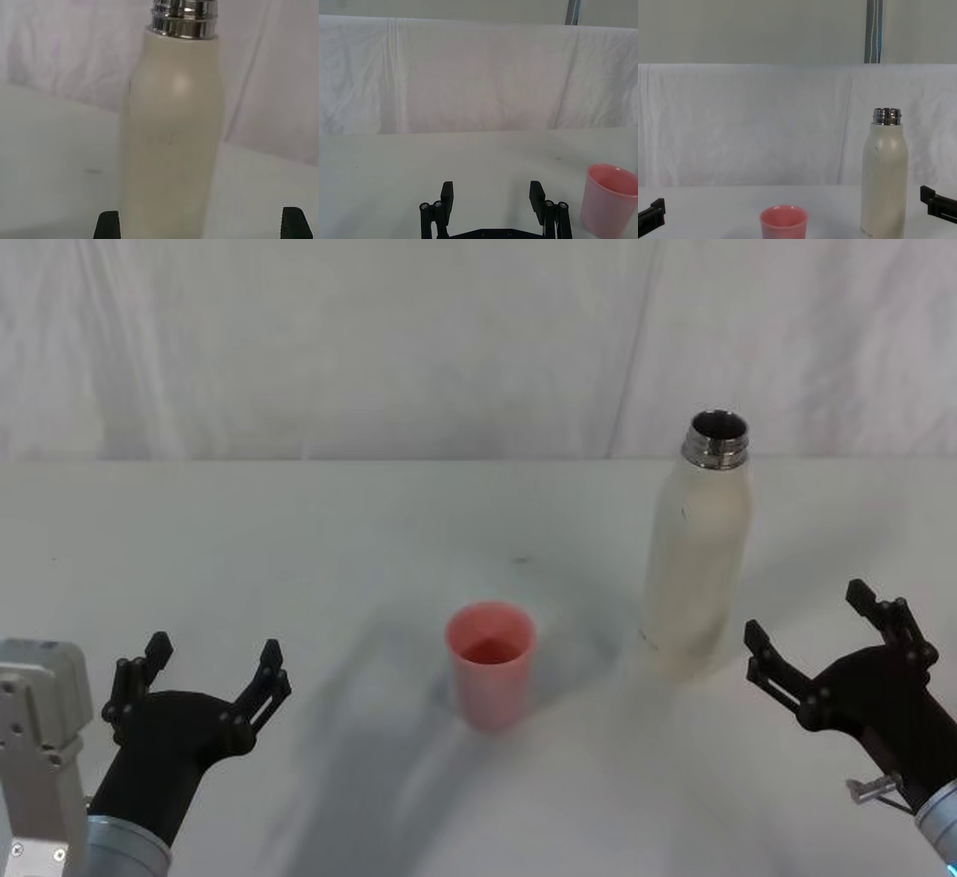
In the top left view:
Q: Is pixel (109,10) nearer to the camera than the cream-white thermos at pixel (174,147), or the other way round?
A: cream-white thermos at pixel (174,147)
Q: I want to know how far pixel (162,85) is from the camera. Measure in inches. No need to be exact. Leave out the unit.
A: 9
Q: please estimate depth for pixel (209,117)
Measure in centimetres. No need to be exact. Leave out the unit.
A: 24
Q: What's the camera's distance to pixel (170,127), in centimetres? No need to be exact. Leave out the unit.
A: 23
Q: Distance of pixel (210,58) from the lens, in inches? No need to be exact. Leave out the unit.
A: 9
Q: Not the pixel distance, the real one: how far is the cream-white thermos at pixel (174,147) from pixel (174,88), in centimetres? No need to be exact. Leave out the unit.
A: 4
